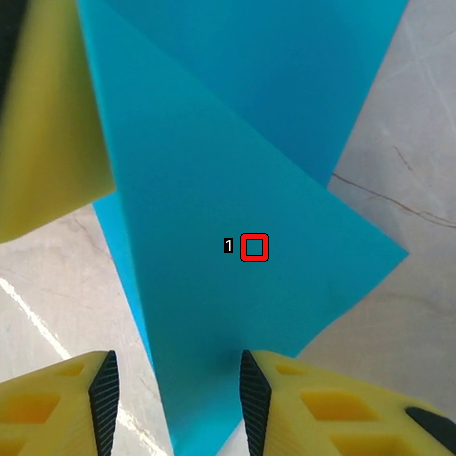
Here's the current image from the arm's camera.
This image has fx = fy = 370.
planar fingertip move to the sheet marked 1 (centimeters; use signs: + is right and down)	[1.6, -3.2]
